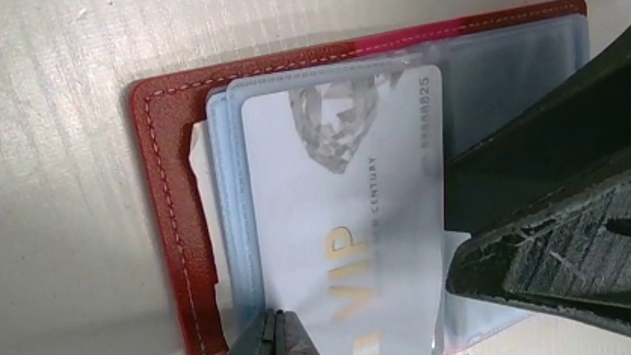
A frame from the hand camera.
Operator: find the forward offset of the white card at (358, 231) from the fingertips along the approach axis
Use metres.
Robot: Approximately 0.021 metres
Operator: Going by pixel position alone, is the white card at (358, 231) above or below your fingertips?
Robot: Above
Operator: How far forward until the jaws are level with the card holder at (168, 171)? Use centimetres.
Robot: Approximately 1.6 centimetres
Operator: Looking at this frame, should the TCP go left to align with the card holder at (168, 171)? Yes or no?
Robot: Yes
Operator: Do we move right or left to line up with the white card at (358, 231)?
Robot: Right
